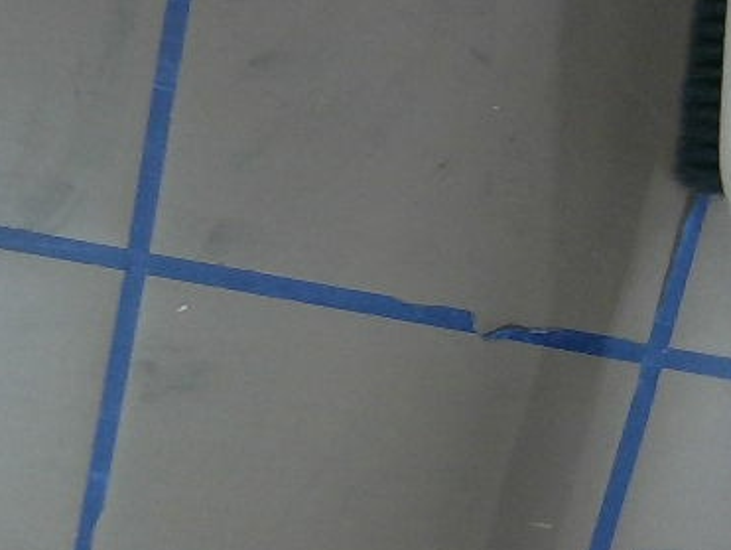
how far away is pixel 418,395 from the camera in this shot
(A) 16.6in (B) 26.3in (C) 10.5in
A
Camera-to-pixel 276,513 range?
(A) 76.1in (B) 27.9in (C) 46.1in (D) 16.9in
D
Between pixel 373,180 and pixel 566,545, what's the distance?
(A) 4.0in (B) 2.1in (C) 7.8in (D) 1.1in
C
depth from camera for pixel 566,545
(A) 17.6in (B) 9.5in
A
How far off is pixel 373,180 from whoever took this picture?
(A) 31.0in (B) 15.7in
B
